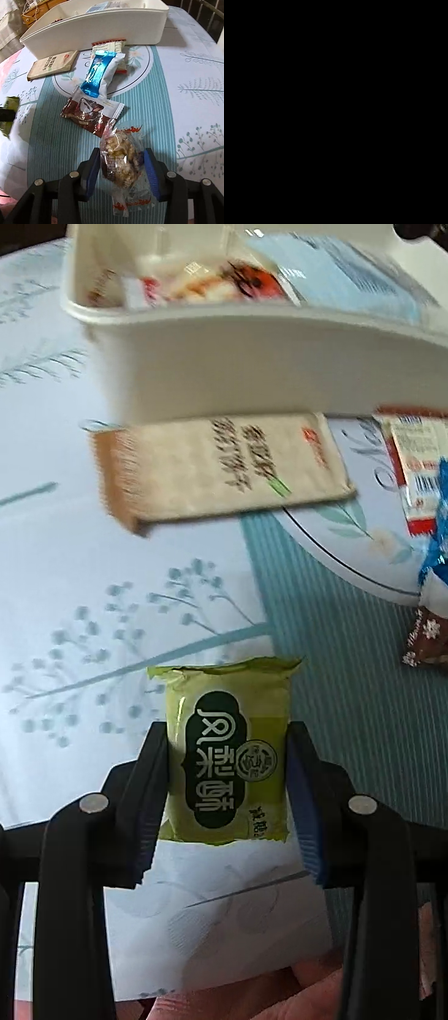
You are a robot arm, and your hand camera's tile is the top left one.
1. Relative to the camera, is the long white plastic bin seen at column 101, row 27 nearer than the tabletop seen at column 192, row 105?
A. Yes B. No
B
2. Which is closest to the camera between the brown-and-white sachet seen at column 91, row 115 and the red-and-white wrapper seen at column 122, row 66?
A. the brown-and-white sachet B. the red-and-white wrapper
A
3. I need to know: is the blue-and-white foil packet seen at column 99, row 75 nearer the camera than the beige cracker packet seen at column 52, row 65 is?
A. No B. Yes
B
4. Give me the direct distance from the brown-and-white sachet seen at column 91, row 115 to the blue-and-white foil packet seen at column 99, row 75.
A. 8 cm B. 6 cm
B
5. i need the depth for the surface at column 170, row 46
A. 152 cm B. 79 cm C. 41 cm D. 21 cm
D
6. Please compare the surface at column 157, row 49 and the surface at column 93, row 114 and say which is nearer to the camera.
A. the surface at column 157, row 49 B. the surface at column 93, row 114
B
